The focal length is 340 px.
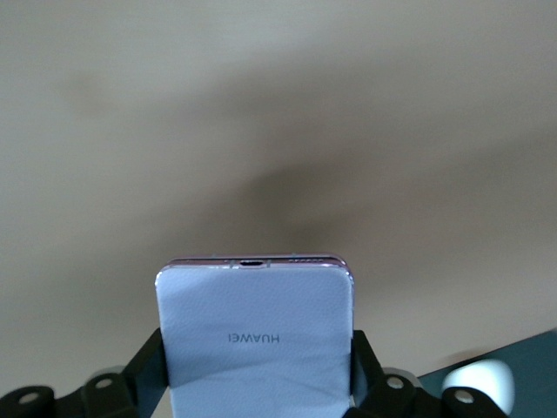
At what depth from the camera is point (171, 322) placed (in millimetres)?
132

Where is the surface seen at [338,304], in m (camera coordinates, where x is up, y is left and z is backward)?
(-0.034, -0.021, -0.126)

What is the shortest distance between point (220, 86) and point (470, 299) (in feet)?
1.034

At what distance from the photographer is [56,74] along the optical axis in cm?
23.0

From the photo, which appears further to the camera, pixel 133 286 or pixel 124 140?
pixel 133 286

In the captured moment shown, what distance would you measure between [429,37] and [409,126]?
0.062m

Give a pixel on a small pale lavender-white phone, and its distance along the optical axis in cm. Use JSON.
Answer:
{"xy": [258, 335], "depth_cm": 13.0}

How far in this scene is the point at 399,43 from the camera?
0.761ft

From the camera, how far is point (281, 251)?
1.006ft

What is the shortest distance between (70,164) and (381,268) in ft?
0.924

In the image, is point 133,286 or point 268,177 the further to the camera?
point 133,286

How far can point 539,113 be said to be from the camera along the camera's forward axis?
0.260m

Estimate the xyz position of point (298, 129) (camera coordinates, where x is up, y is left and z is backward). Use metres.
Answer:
(0.063, -0.013, -0.256)

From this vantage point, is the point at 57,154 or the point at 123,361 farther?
the point at 123,361

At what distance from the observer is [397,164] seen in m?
0.273

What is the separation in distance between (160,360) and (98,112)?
0.189m

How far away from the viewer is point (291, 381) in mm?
133

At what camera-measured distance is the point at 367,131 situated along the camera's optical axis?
0.851 ft
